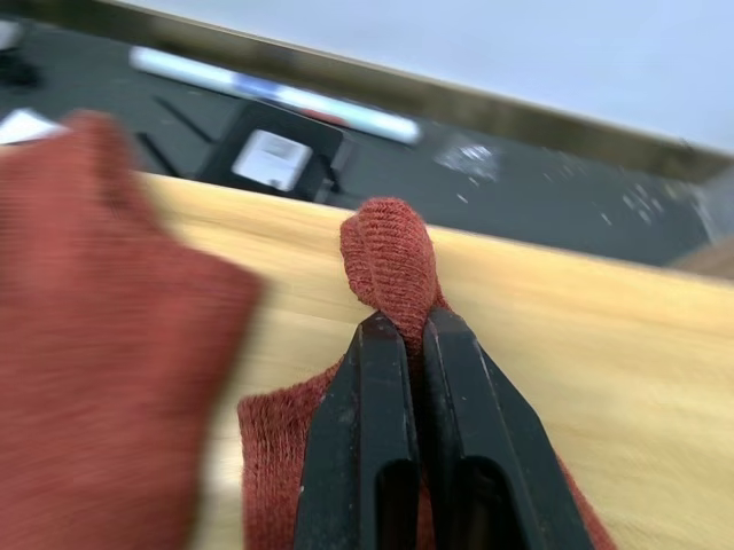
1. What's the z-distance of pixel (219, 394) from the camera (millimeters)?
That's 102 mm.
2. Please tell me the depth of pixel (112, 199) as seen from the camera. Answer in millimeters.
It's 118 mm away.
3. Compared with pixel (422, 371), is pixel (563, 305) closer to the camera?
no
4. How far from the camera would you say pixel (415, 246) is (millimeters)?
102 mm from the camera.
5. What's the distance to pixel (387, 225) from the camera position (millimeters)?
Roughly 105 mm.
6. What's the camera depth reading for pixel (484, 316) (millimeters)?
I'd say 118 mm.
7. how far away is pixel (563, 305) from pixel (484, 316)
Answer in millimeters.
About 24 mm.
